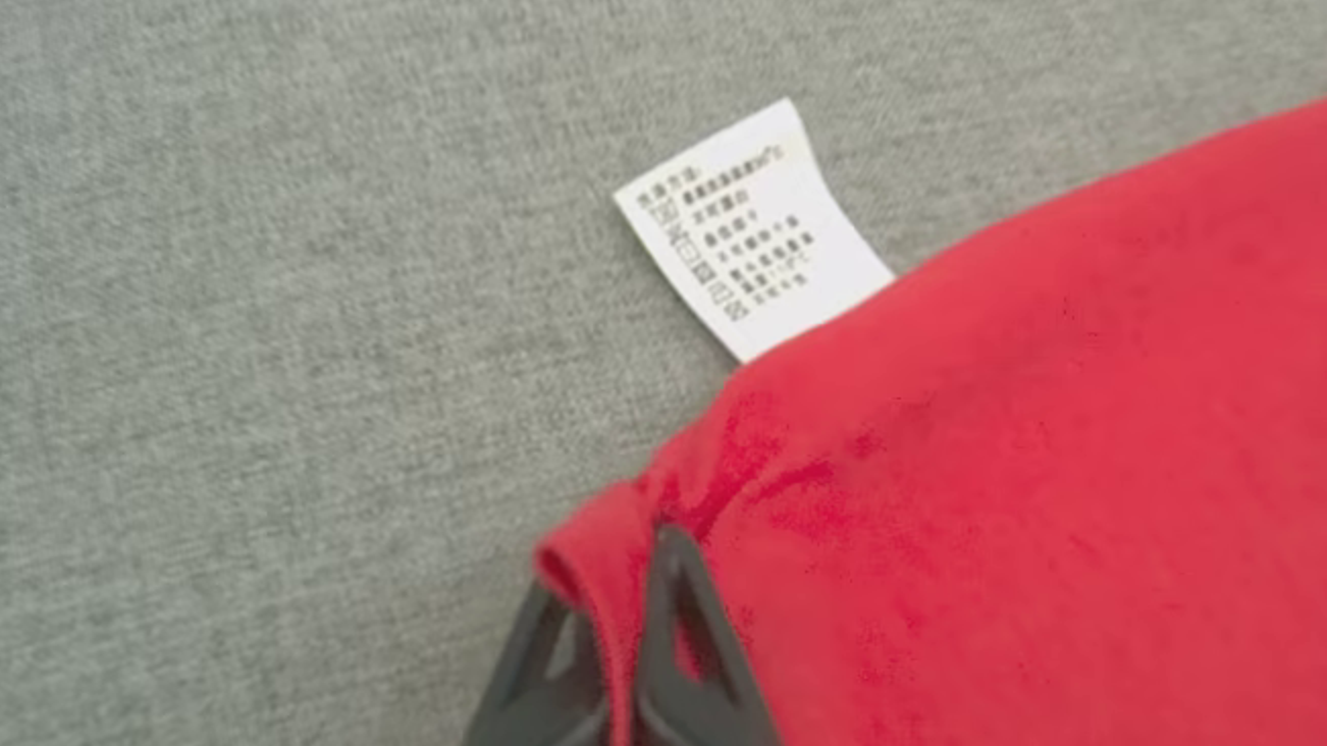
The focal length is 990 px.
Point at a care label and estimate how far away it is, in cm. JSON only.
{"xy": [751, 225], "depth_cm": 12.8}
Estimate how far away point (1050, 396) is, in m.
0.128
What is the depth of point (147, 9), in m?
0.132
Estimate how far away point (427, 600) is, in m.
0.112
